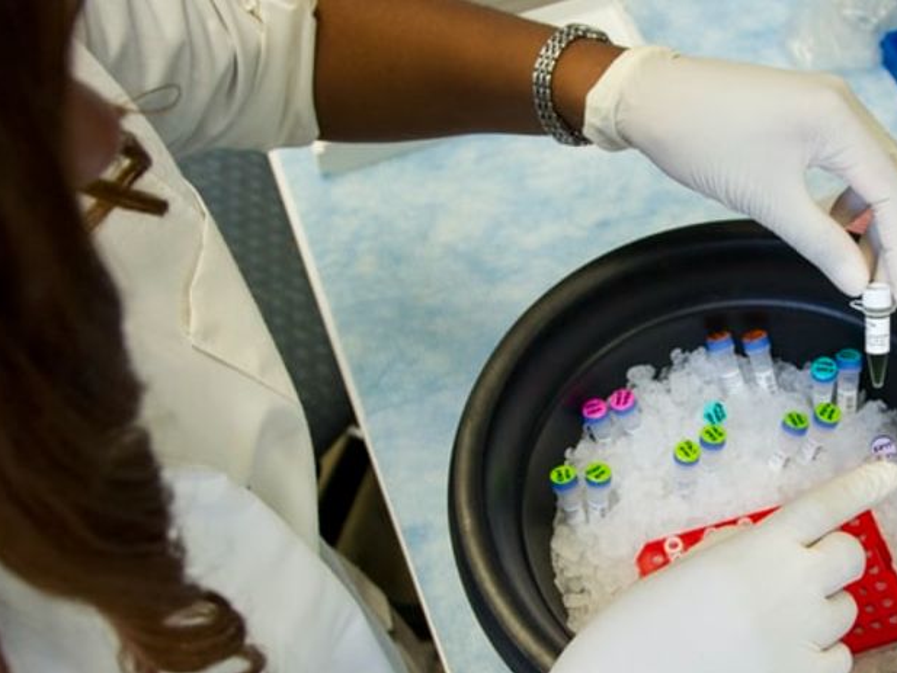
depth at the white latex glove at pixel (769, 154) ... 0.81 m.
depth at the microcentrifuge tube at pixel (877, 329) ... 0.79 m.
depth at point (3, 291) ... 0.54 m.
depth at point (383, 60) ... 0.84 m.
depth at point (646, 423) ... 0.86 m.
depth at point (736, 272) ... 0.83 m.
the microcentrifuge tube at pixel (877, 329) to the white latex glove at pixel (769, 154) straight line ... 0.09 m.
